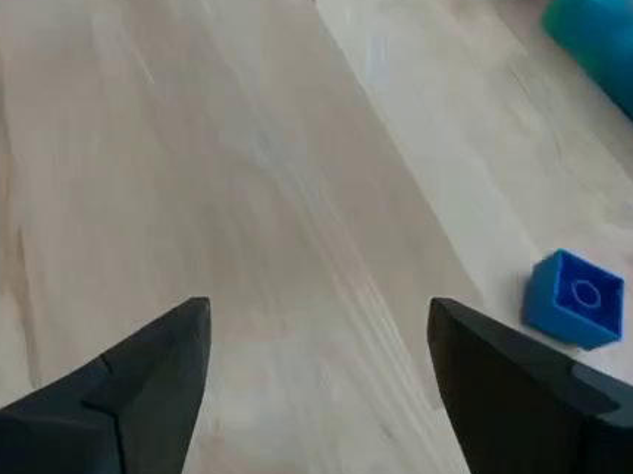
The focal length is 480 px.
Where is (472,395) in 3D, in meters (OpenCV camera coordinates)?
(0.028, 0.029, 0.089)

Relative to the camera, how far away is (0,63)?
0.734 ft

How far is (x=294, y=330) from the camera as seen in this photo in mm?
196

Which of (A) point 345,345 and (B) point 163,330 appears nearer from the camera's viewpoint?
(B) point 163,330

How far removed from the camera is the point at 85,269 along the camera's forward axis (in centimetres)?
18.5

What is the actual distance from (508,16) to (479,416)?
13.86 inches

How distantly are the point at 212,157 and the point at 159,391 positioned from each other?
0.562 feet

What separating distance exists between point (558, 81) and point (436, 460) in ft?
0.874

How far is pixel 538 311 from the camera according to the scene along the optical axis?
8.67 inches

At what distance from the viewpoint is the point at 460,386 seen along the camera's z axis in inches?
3.67

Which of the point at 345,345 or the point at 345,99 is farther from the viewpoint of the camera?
the point at 345,99

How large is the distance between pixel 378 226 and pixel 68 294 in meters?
0.140

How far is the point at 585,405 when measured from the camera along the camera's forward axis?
64 millimetres

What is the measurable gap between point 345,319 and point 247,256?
0.164 feet

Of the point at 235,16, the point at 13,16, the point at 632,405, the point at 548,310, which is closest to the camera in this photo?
the point at 632,405

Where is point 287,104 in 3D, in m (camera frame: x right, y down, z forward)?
(-0.017, -0.072, 0.259)

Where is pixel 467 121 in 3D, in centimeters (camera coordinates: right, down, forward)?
(8.8, -6.9, 28.9)

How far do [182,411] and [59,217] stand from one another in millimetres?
143

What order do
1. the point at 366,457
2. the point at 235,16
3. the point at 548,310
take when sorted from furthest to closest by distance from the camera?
the point at 235,16 > the point at 548,310 > the point at 366,457

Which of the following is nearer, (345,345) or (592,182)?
(345,345)

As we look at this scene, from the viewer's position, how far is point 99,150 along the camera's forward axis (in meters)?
0.214

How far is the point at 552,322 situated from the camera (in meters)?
0.217

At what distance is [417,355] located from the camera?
0.205m
